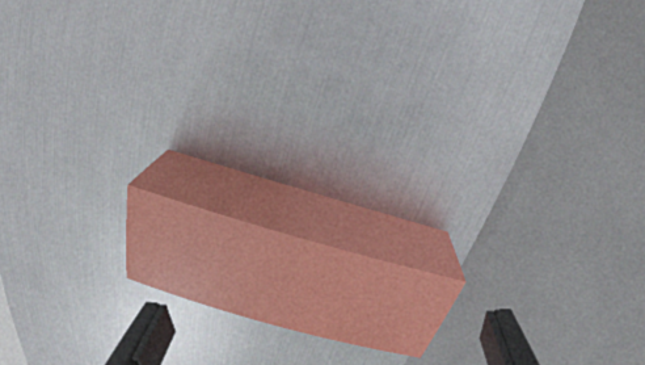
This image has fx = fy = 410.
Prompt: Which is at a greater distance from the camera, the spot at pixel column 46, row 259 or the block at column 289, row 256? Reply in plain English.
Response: It would be the spot at pixel column 46, row 259.

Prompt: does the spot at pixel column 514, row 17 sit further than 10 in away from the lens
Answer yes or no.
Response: No

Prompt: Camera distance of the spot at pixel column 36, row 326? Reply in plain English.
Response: Approximately 12.3 in.

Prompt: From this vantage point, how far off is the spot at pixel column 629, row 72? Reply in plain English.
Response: Somewhere near 7.3 in.

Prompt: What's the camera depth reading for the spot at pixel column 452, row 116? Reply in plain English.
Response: It's 8.1 in away.

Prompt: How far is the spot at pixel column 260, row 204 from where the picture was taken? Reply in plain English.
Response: About 8.0 in.

